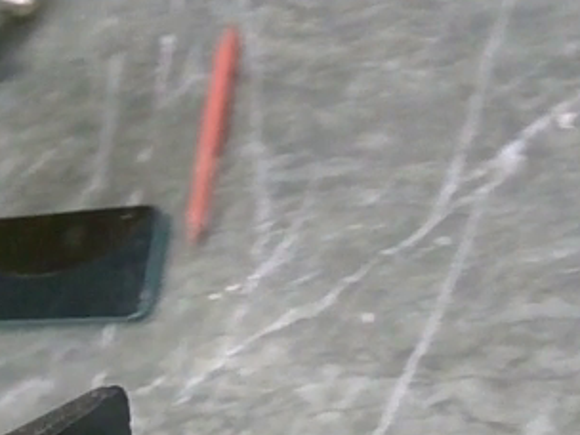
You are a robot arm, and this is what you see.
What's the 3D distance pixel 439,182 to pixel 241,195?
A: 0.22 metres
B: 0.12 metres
B
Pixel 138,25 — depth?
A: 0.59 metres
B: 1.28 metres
A
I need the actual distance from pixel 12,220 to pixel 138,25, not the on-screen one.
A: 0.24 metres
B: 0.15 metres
B
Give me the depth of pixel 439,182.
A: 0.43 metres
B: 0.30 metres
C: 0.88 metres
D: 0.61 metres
A
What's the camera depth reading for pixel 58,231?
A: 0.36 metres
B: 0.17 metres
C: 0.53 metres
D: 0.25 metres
C
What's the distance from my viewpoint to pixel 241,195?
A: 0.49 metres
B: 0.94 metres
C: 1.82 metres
A
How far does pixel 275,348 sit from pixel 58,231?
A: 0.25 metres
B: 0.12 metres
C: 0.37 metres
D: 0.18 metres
D
